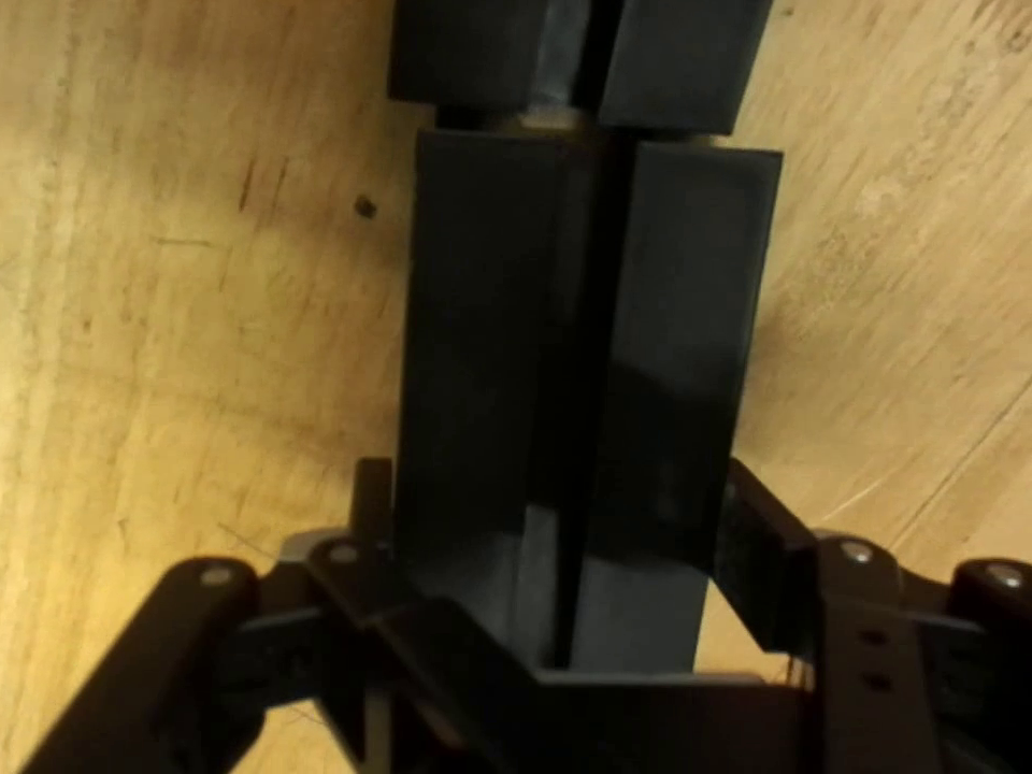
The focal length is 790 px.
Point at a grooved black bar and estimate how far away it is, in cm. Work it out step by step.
Position in the image: (703, 191)
Opposite edges: (604, 401), (735, 419)
Size in the image = √((735 − 604)² + (419 − 401)²) = 132 px
True size ≈ 2.4 cm
Depth = focal length × true size ÷ size in the image = 790 × 2.4 ÷ 132 = 14.4 cm
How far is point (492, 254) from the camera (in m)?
0.133
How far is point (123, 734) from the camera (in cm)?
8.5
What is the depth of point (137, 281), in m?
0.169
